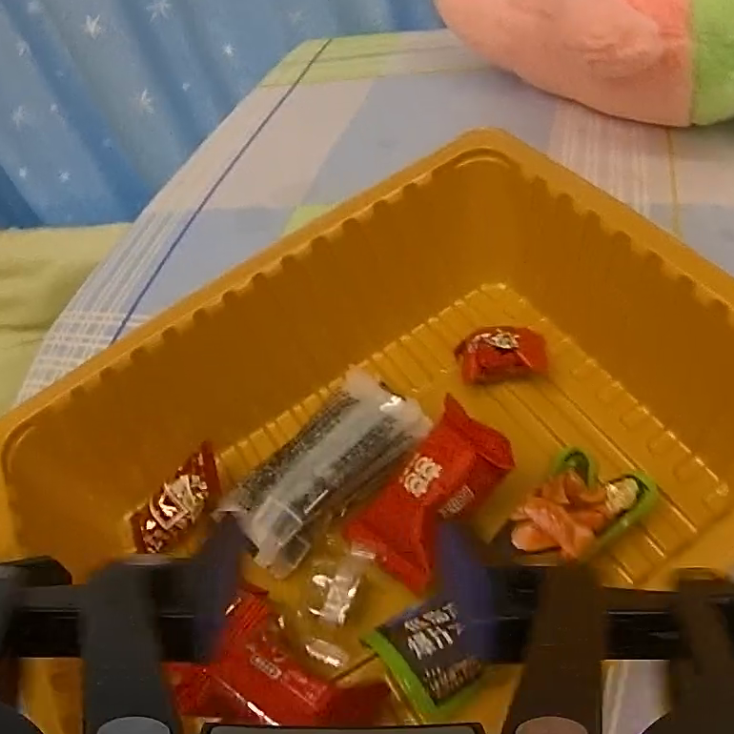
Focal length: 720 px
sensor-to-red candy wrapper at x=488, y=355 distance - 11.4 inches
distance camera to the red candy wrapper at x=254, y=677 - 8.4 inches
